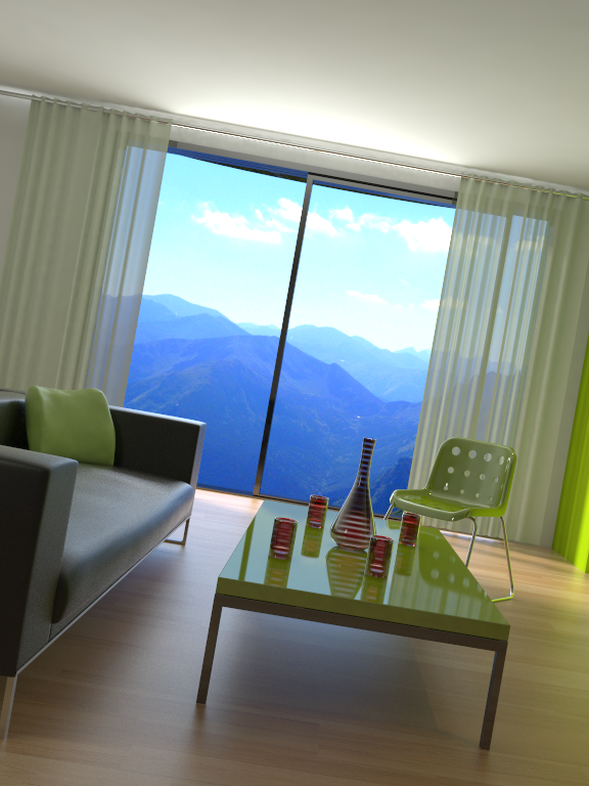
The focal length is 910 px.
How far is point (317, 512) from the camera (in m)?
3.570
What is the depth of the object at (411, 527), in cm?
356.3
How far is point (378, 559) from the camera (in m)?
2.812
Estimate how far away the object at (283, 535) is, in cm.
287.7
